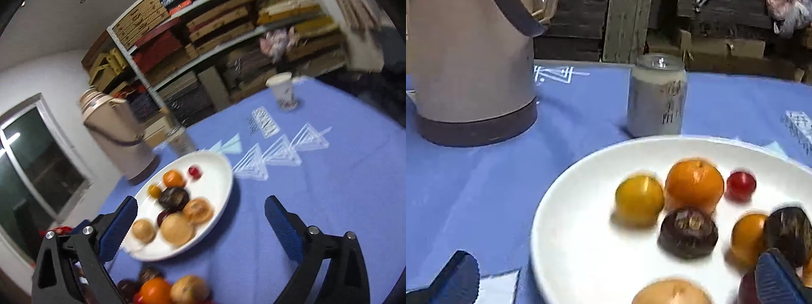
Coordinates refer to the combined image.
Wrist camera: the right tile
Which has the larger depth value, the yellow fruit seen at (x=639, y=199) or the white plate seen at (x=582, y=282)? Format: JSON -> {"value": "yellow fruit"}
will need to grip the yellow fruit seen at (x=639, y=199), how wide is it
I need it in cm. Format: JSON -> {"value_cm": 3.6}
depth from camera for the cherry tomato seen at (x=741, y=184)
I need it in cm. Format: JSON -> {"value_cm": 29.2}
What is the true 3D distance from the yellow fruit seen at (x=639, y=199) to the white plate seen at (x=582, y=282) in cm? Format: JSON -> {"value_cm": 7.3}
